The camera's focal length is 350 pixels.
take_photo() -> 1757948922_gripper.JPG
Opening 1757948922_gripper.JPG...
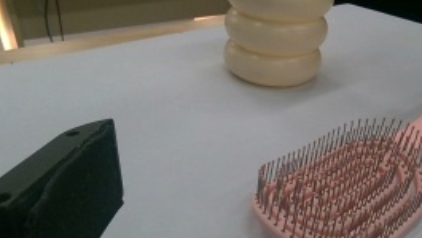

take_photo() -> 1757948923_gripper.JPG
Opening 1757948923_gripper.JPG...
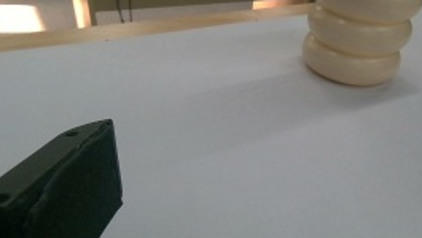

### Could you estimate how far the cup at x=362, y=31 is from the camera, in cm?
30.0 centimetres.

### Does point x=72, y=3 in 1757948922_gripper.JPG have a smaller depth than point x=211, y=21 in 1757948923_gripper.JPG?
Nope.

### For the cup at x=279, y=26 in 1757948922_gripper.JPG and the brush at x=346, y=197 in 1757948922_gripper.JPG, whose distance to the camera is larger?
The cup.

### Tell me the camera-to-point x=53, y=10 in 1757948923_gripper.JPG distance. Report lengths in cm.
250.8 centimetres.

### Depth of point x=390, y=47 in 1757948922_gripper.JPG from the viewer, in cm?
46.1 centimetres.

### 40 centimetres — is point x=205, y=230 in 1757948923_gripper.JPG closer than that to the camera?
Yep.

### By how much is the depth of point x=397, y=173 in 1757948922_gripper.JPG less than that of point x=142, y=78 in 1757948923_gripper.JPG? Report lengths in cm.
12.7 centimetres.

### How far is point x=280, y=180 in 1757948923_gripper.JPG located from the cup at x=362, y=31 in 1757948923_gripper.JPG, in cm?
16.7 centimetres.

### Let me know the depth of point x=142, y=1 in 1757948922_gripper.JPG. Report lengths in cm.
162.6 centimetres.

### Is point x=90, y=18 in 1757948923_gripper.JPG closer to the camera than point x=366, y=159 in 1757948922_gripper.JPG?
Nope.

